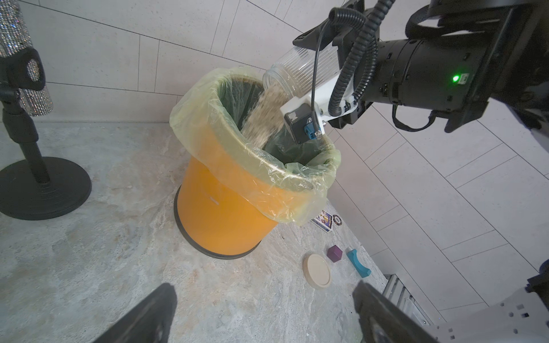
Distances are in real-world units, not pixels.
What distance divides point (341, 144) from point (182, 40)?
57.6cm

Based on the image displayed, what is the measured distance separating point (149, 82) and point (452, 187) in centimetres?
83.7

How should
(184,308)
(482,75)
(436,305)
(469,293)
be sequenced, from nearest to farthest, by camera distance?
(482,75), (184,308), (469,293), (436,305)

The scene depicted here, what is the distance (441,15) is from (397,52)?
39 mm

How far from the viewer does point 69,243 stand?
0.977 feet

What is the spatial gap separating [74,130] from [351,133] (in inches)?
30.11

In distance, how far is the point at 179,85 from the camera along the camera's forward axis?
1.664ft

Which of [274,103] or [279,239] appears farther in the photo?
[279,239]

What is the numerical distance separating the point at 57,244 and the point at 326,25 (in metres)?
0.464

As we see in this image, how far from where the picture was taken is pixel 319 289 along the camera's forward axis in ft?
1.559

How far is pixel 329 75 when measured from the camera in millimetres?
226

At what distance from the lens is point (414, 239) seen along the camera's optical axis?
61.9 centimetres

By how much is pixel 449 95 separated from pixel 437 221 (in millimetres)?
550

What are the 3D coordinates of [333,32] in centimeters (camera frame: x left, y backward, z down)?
(-7.5, -21.7, -15.6)

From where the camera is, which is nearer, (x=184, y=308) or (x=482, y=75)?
(x=482, y=75)

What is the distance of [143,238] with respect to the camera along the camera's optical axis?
1.155 ft

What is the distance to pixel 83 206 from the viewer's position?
1.100ft

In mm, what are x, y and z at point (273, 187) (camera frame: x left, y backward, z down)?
(-8, -247, 10)

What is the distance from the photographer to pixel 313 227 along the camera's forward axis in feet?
1.952

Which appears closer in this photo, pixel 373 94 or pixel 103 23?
pixel 373 94

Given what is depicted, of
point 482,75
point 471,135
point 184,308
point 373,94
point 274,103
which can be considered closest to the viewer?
point 482,75

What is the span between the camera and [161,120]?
54.7 centimetres

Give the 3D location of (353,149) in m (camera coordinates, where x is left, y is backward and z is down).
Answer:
(-0.313, -0.693, -0.101)
